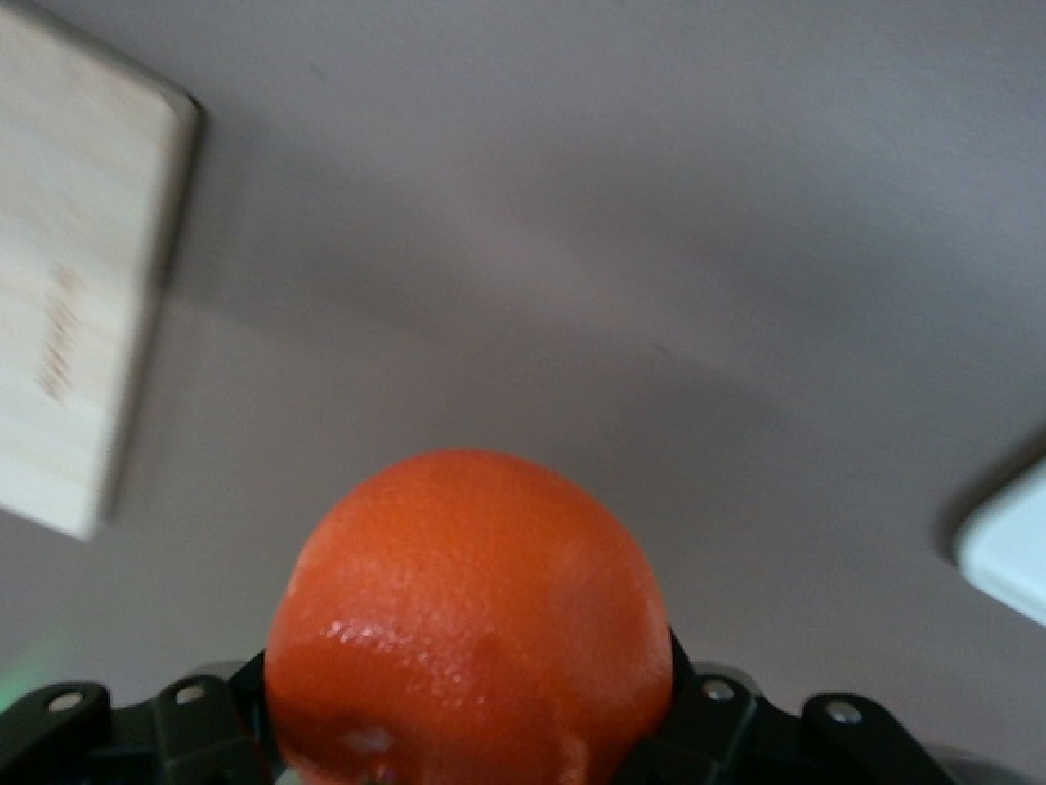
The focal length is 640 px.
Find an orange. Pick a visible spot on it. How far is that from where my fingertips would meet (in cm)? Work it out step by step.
Where the fingertips would meet: pixel (488, 639), depth ≈ 16.4 cm
Orange: pixel (469, 633), depth ≈ 9.8 cm
Ahead = object depth - fingertip depth = 9.8 - 16.4 = -6.6 cm
Right of the fingertips ≈ 0.1 cm
Down from the fingertips ≈ -2.6 cm
Straight-line distance = √(ahead² + right² + down²) = √((-6.6)² + 0.1² + (-2.6)²) = 7.1 cm
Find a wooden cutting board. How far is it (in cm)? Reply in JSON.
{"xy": [95, 131], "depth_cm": 22.4}
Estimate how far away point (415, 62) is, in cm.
21.9
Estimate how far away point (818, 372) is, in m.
0.27
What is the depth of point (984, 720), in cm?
37.6
